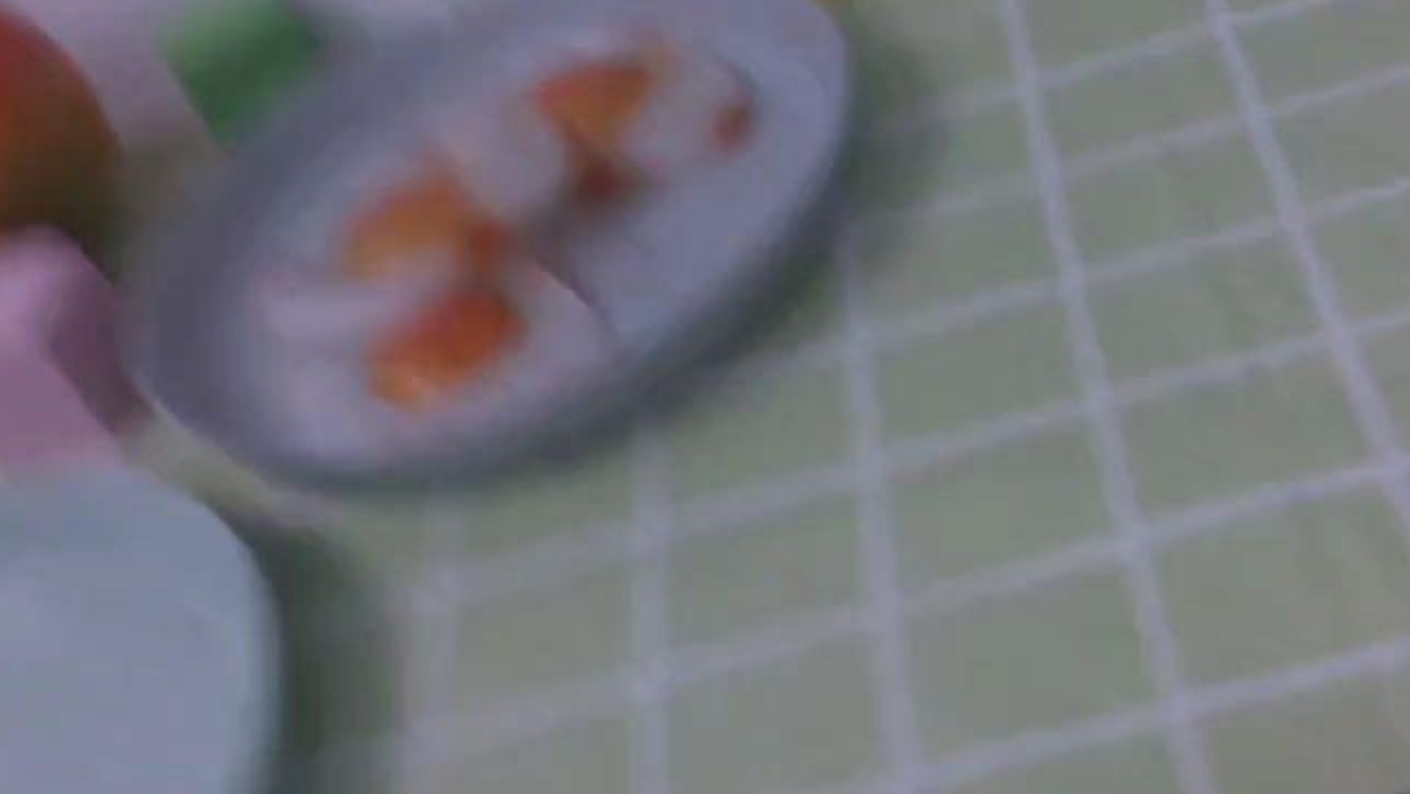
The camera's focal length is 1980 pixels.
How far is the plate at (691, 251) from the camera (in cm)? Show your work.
Physical size ~ 17.9 cm
Edge pixels: (156, 403), (844, 59)
Size in the image = sqrt((844 - 156)**2 + (403 - 59)**2) = 769 px
Distance from the camera = focal length * physical size / size in the image = 1980 * 17.9 / 769 = 46.1 cm
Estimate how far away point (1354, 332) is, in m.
0.376
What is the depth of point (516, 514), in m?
0.414
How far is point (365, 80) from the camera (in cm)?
54.8
